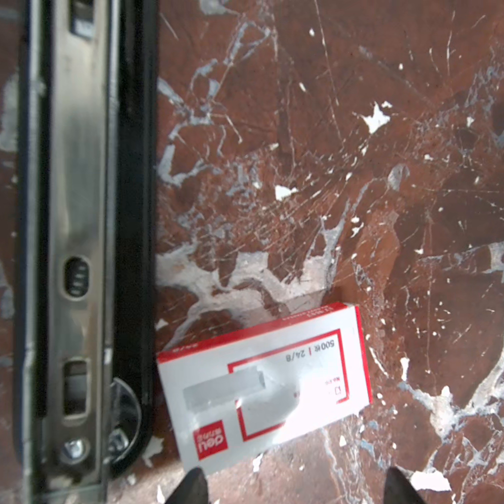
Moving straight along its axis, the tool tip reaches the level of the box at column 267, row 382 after 1.2 inches.
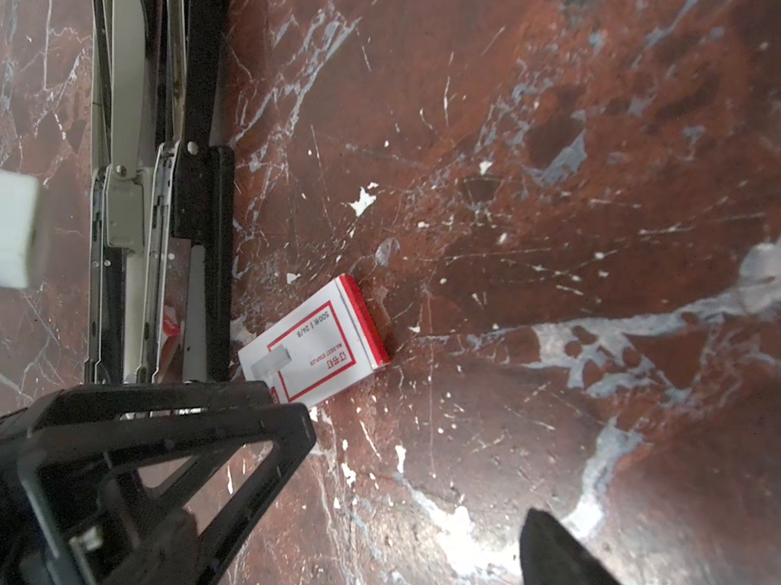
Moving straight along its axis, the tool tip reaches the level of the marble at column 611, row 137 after 2.8 inches.
